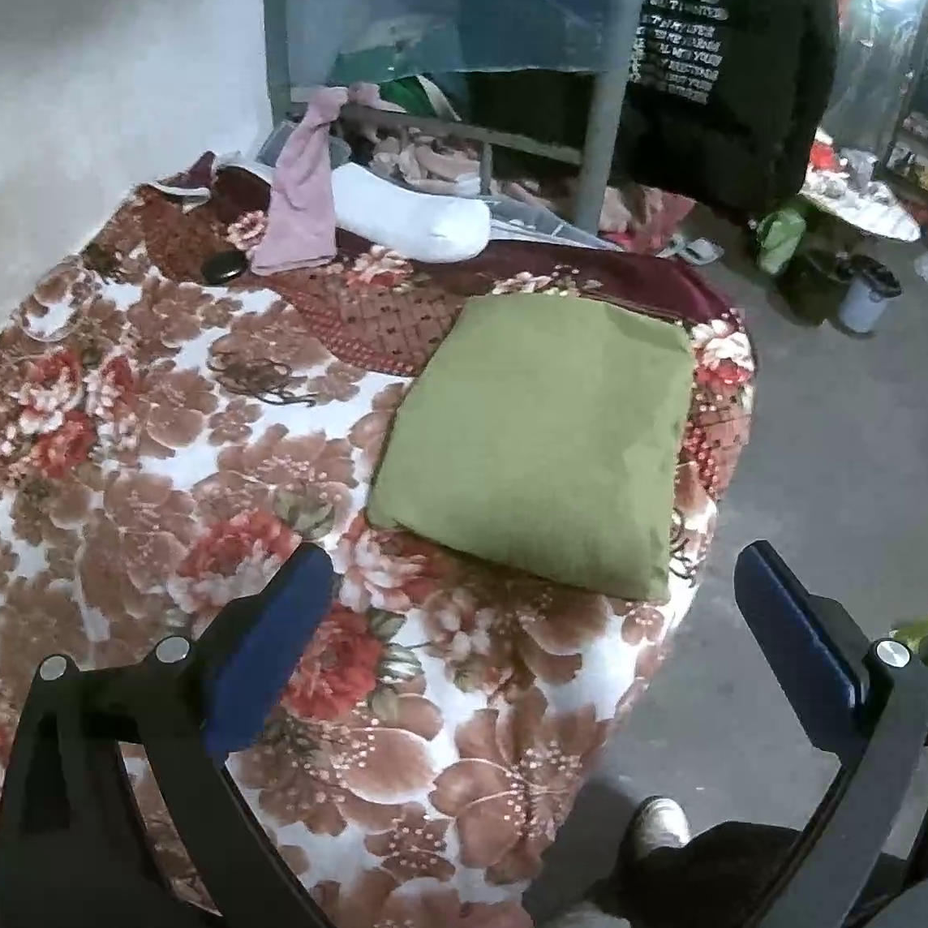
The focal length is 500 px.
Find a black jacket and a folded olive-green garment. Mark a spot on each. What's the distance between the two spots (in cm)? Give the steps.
Black jacket: at (726, 37), depth ≈ 56.4 cm
Folded olive-green garment: at (539, 444), depth ≈ 53.7 cm
Gap across the image ≈ 66.8 cm
Depth gap = 56.4 - 53.7 = 2.7 cm
Distance = √(gap across the image² + depth gap²) = √(66.8² + 2.7²) = 66.9 cm
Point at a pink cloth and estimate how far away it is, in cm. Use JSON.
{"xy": [301, 208], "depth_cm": 85.5}
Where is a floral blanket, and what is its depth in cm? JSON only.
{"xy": [119, 444], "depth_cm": 53.9}
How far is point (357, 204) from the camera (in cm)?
86.4
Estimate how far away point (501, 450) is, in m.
0.532
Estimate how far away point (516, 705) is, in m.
0.415
